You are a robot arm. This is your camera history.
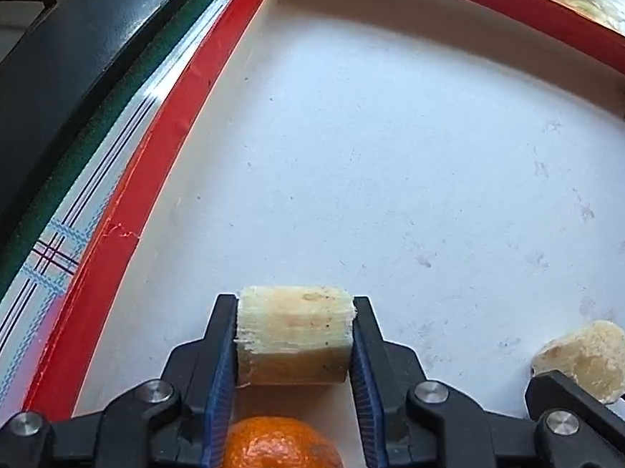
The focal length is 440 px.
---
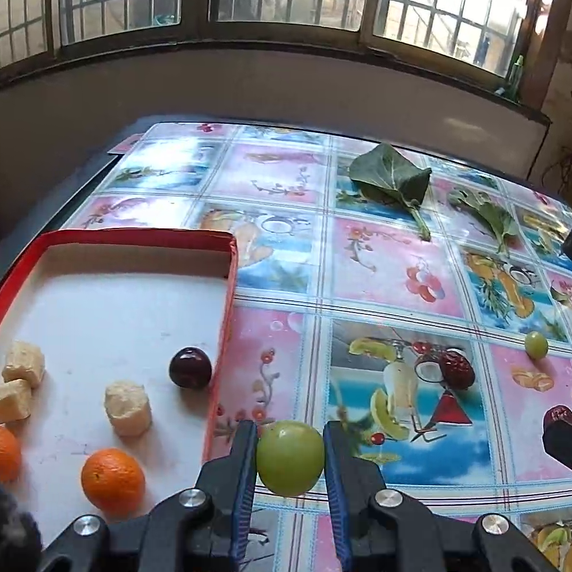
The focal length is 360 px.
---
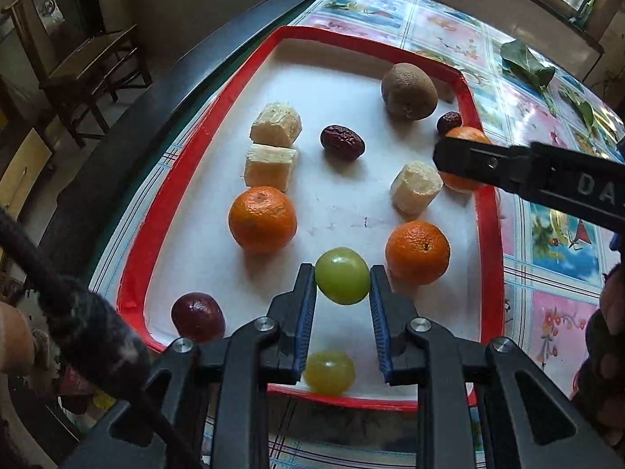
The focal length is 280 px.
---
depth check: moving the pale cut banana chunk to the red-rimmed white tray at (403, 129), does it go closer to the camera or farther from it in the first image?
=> farther
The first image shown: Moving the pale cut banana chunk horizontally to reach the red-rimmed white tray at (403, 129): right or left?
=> right
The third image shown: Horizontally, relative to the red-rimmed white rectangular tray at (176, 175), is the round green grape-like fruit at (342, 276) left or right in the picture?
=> right
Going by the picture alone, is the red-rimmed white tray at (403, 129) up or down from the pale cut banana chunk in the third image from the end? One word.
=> up
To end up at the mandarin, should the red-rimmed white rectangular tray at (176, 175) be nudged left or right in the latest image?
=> right
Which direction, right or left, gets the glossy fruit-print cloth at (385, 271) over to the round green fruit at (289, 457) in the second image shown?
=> left
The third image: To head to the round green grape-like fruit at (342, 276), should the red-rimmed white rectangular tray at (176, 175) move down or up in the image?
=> down
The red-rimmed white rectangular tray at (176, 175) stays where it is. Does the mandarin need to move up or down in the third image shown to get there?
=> up
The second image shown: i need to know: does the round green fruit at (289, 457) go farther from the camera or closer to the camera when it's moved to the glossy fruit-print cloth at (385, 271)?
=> farther
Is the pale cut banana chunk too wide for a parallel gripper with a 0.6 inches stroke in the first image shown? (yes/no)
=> yes
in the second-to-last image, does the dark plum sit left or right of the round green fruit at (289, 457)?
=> left
